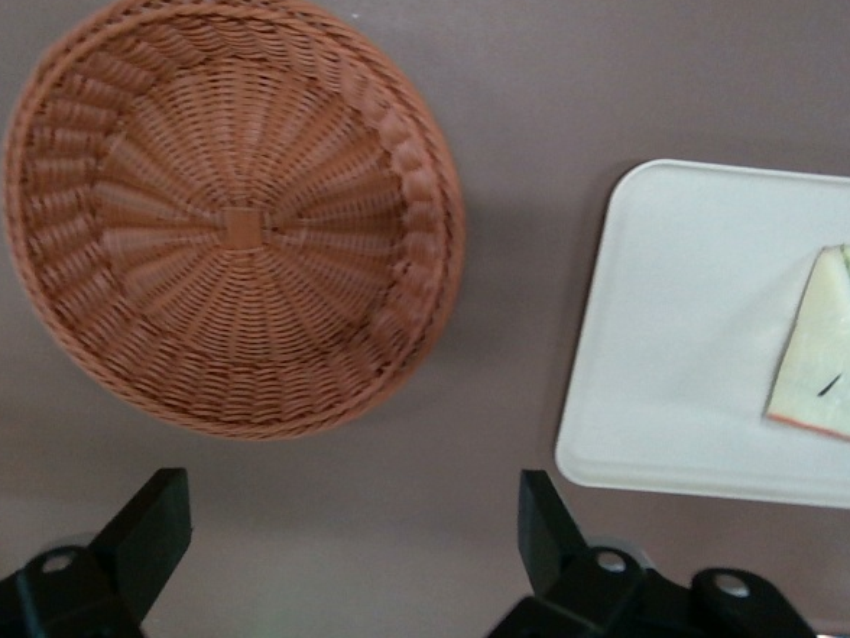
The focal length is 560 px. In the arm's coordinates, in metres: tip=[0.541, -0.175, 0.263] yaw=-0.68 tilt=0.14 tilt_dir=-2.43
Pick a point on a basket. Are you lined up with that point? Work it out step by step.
Basket: pixel (229, 211)
Going straight down, the gripper lands at: (389, 266)
Offset right in the image ≈ -0.112 m
Offset up in the image ≈ 0.040 m
Image right, in the arm's axes = (cos(yaw), sin(yaw)) = (cos(-0.68), sin(-0.68)) = (0.778, -0.629)
Image up, in the arm's axes = (-sin(yaw), cos(yaw)) = (0.629, 0.778)
Move = offset right × image right + offset up × image up = -0.112 × (0.778, -0.629) + 0.040 × (0.629, 0.778) = (-0.062, 0.102) m
Goal = tip + move = (0.541, -0.175) + (-0.062, 0.102) = (0.479, -0.073) m
Distance to move = √((-0.062)² + 0.102²) = 0.119 m
Lined up (within 0.02 m)? 0.119 ≥ 0.02, so no
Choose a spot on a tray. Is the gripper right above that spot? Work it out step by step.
Tray: pixel (685, 320)
Going straight down, the gripper lands at: (389, 266)
Offset right in the image ≈ 0.225 m
Offset up in the image ≈ -0.047 m
Image right, in the arm's axes = (cos(yaw), sin(yaw)) = (cos(-0.68), sin(-0.68)) = (0.778, -0.629)
Image up, in the arm's axes = (-sin(yaw), cos(yaw)) = (0.629, 0.778)
Move = offset right × image right + offset up × image up = 0.225 × (0.778, -0.629) + (-0.047) × (0.629, 0.778) = (0.145, -0.178) m
Goal = tip + move = (0.541, -0.175) + (0.145, -0.178) = (0.686, -0.353) m
Distance to move = √(0.145² + (-0.178)²) = 0.230 m
Lined up (within 0.02 m)? 0.230 ≥ 0.02, so no
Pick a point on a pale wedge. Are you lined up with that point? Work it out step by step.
Pale wedge: pixel (817, 342)
Going straight down, the gripper lands at: (389, 266)
Offset right in the image ≈ 0.323 m
Offset up in the image ≈ -0.063 m
Image right, in the arm's axes = (cos(yaw), sin(yaw)) = (cos(-0.68), sin(-0.68)) = (0.778, -0.629)
Image up, in the arm's axes = (-sin(yaw), cos(yaw)) = (0.629, 0.778)
Move = offset right × image right + offset up × image up = 0.323 × (0.778, -0.629) + (-0.063) × (0.629, 0.778) = (0.212, -0.252) m
Goal = tip + move = (0.541, -0.175) + (0.212, -0.252) = (0.753, -0.427) m
Distance to move = √(0.212² + (-0.252)²) = 0.329 m
Lined up (within 0.02 m)? 0.329 ≥ 0.02, so no
